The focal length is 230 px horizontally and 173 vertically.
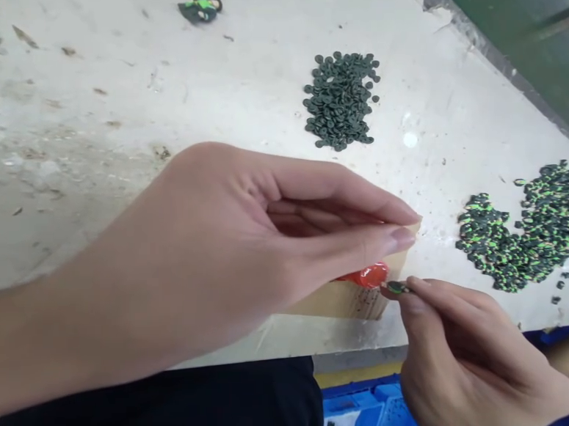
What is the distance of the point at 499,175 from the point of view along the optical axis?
284 millimetres

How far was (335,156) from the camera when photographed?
175 millimetres

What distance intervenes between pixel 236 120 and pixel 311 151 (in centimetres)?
5.9

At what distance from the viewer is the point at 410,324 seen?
5.74 inches

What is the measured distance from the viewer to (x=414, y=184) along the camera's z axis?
0.217 m

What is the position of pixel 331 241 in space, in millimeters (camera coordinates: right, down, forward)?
(16, 12, 78)

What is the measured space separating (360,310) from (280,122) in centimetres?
20.8

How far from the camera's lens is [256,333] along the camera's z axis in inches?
6.58

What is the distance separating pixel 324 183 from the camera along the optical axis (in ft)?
0.242

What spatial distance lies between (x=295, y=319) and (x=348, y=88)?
0.741ft

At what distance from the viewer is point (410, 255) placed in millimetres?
224

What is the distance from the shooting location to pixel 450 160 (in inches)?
9.31

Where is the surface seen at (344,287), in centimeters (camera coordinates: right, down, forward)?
(4.9, 7.9, 19.1)

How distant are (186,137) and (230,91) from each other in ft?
0.151

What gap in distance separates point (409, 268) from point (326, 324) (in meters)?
0.105

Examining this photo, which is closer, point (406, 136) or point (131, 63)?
point (131, 63)

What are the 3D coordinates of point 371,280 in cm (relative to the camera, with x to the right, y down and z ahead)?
(5.9, 6.1, 15.9)

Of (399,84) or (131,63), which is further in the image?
(399,84)

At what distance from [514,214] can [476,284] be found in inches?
5.66

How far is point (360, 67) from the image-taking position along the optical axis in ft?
0.550
